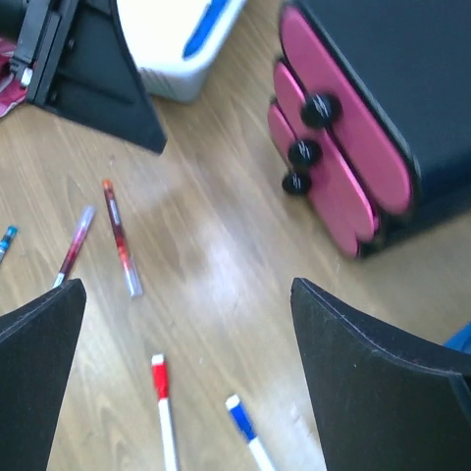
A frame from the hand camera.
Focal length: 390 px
Query: Along the gripper's axis, how far is the blue-capped marker at (235, 406) ahead of the jaws?
Result: 29 millimeters or so.
Query: find the forward offset of the red pen at (130, 272) from the fingertips along the gripper's axis
Result: 157 millimeters along the approach axis.
Query: do i go right to grab the blue-capped marker at (235, 406)? Write 1 for yes and 0 for no.
Result: 1
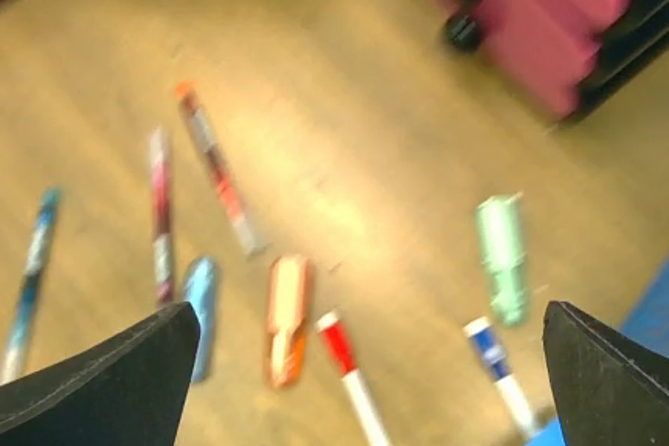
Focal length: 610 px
Query: Along the gripper's axis, how far is the red pen at (334, 334) ahead of the jaws?
Result: 130 millimeters or so.
Query: do i go right to grab the red pen at (334, 334)? Write 1 for yes and 0 for no.
Result: 0
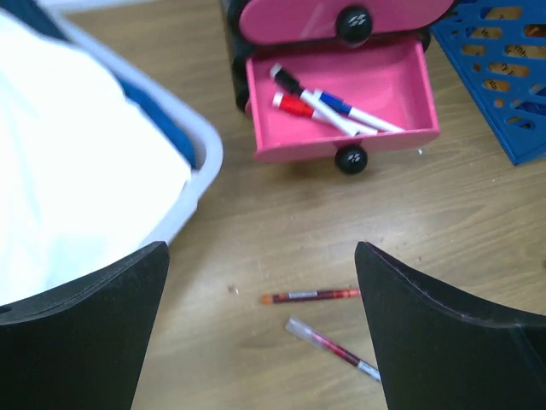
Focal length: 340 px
Query: Along the gripper's axis, how far is the orange-red pen at (338, 294) ahead of the jaws?
Result: 76 millimeters or so.
Query: do i go right to grab the orange-red pen at (338, 294)? Write 1 for yes and 0 for no.
Result: 1
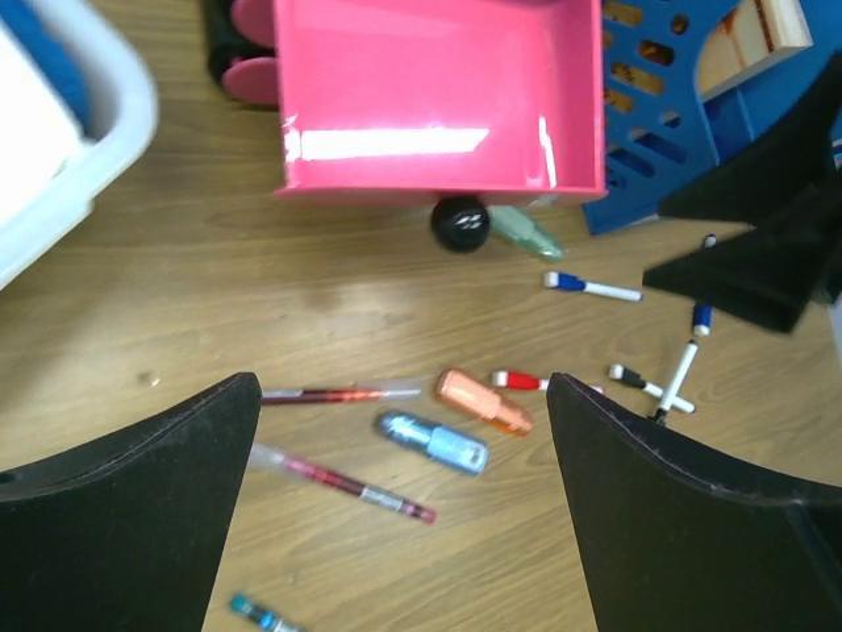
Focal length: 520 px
Query: Along the gripper's axis, how far is the blue-capped marker at (554, 279) ahead of the jaws?
Result: 222 millimeters or so.
Query: do i go right to grab the blue-capped marker at (554, 279)? Write 1 for yes and 0 for no.
Result: 1
